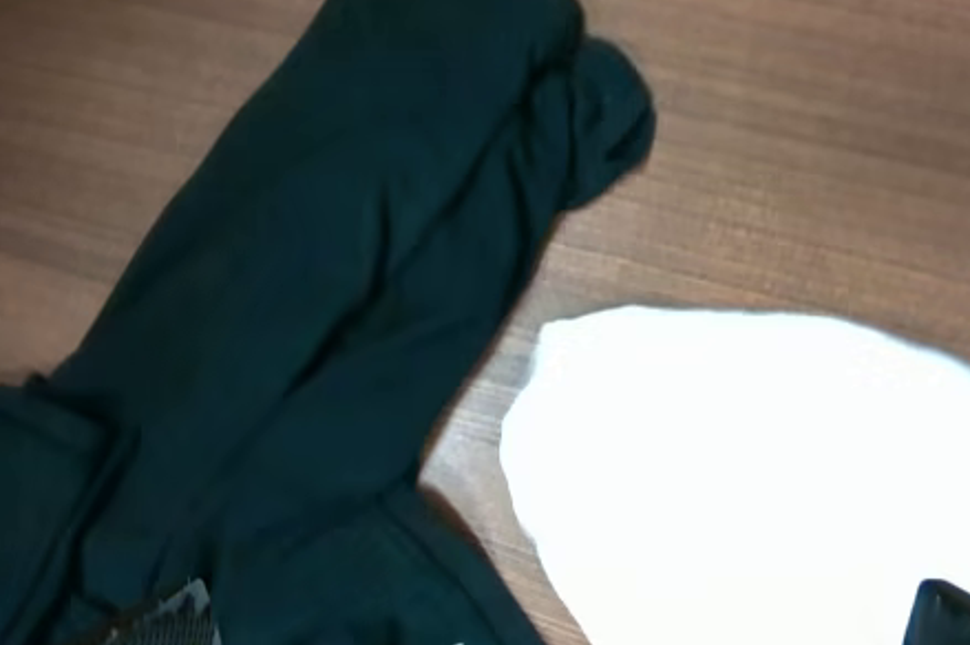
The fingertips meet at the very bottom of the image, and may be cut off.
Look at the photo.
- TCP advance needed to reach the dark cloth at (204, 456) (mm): 208
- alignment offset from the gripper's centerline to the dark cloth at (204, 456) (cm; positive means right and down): (-16.8, 11.4)
